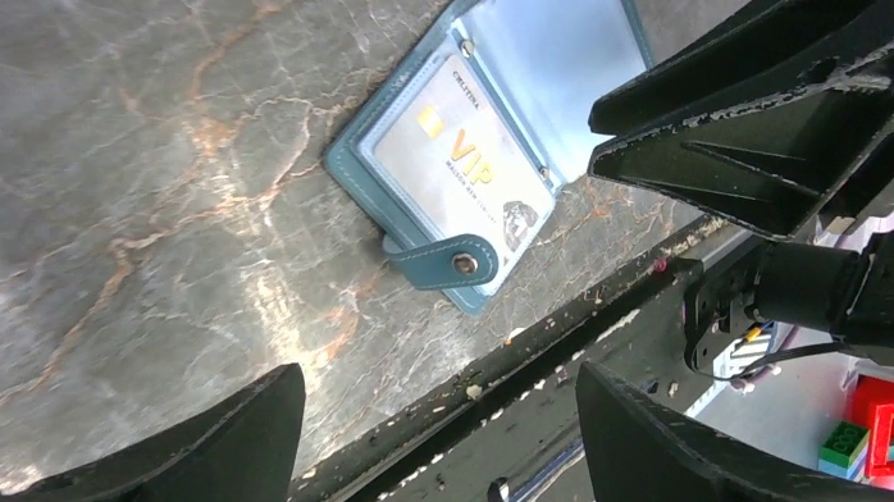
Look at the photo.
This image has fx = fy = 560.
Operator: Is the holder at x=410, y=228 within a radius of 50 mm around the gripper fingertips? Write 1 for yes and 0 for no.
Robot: 0
